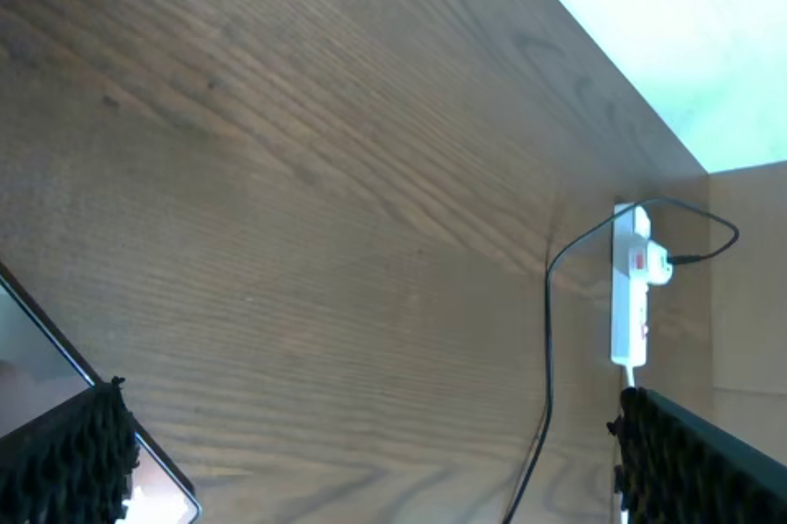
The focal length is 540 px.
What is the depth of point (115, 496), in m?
0.087
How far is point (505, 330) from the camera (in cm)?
50.5
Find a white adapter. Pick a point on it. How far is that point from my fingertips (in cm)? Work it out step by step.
Where the fingertips would meet: pixel (383, 417), depth ~ 9.5 cm
White adapter: pixel (641, 268), depth ~ 65.3 cm
Ahead = object depth - fingertip depth = 65.3 - 9.5 = 55.8 cm
Right of the fingertips ~ 31.1 cm
Down from the fingertips ~ 1.5 cm
Distance = sqrt(ahead**2 + right**2 + down**2) = sqrt(55.8**2 + 31.1**2 + 1.5**2) = 63.9 cm
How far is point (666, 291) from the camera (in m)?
0.822
